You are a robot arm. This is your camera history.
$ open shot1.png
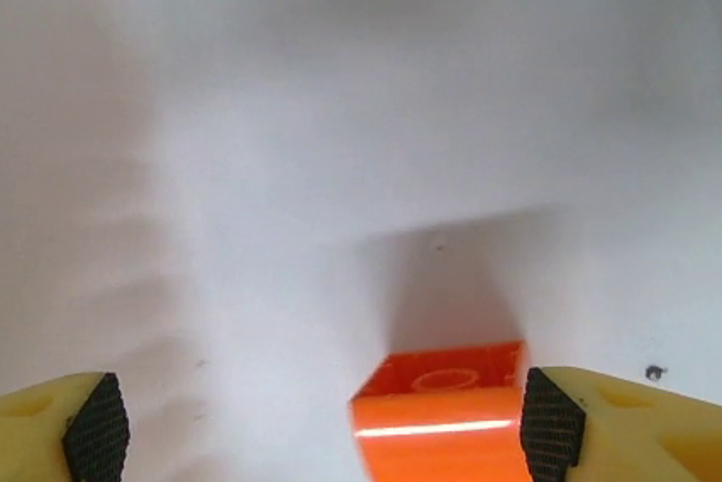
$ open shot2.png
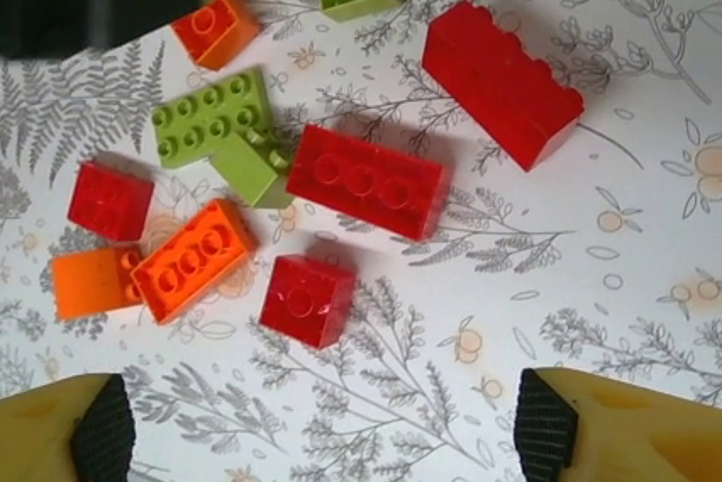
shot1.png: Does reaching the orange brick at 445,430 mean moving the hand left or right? right
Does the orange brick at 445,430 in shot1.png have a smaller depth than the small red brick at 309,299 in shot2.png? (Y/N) Y
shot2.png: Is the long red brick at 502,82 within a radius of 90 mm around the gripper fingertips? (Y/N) N
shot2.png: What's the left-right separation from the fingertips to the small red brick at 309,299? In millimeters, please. left by 3
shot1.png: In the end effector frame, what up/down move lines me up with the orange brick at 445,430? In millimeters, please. down by 22
